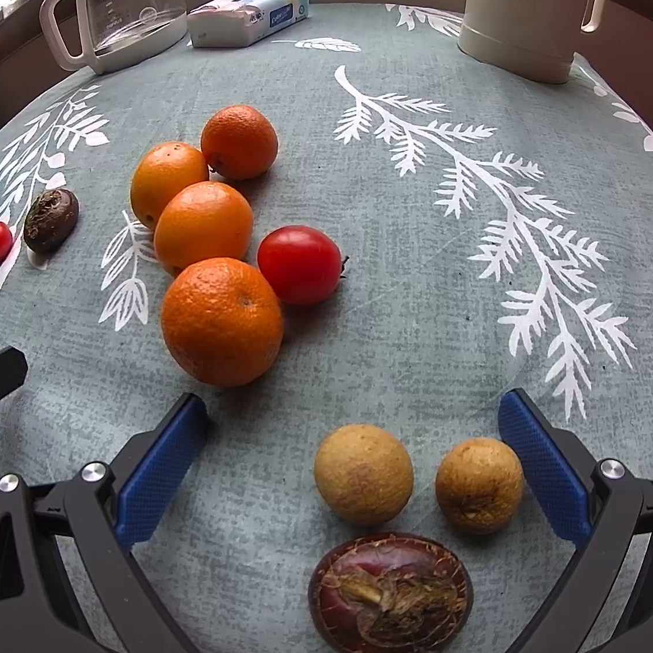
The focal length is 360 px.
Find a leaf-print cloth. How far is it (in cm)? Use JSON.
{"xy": [472, 199], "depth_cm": 16.0}
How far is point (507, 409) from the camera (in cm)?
10.0
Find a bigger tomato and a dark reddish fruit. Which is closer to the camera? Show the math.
Bigger tomato: at (299, 265), depth ≈ 11.4 cm
Dark reddish fruit: at (390, 597), depth ≈ 5.7 cm
Depths: 5.7 < 11.4
Closer to the camera: dark reddish fruit
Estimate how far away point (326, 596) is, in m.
0.062
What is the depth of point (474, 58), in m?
0.273
